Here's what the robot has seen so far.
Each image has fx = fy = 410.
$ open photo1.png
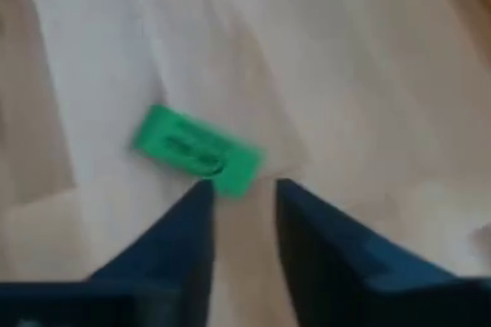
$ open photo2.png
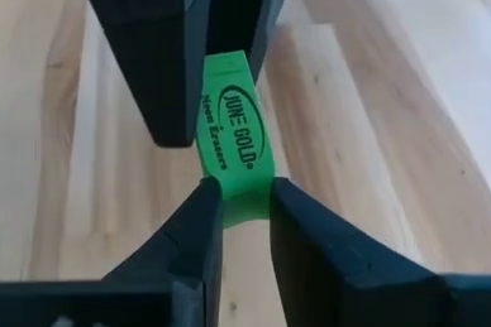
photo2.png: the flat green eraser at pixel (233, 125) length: 47mm
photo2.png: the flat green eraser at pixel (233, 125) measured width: 19mm
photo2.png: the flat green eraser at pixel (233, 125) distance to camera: 110mm
